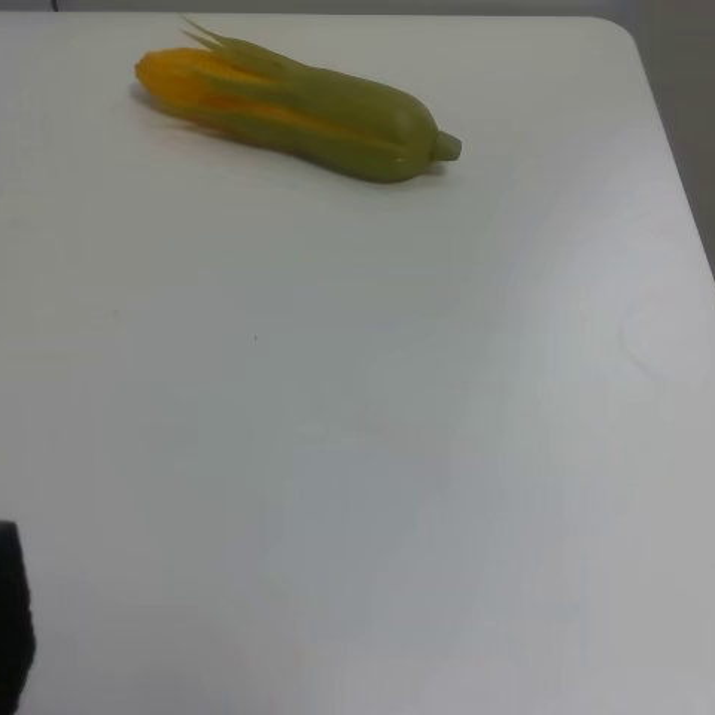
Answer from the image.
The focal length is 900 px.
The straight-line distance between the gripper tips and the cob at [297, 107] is 0.438 meters.
